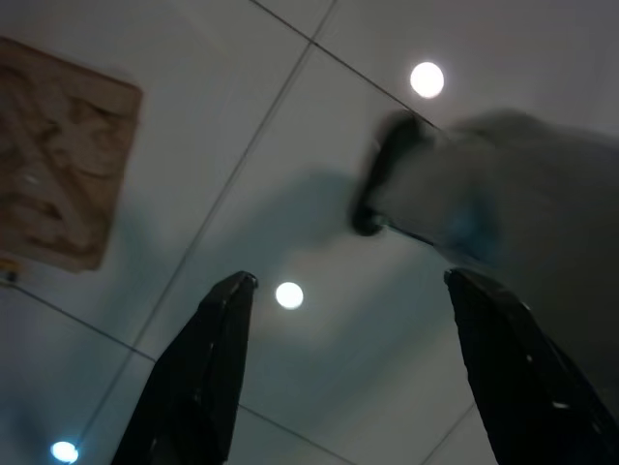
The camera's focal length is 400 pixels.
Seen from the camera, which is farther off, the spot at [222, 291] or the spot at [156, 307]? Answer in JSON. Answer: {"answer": "spot at [156, 307]"}
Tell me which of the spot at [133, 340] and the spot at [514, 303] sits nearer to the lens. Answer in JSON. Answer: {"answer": "spot at [514, 303]"}
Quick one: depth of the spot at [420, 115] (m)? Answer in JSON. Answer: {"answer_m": 0.626}
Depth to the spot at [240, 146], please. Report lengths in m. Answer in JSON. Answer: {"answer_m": 0.641}
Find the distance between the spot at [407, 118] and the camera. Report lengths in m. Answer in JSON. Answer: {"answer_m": 0.636}
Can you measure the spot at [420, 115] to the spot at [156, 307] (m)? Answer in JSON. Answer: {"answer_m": 0.555}
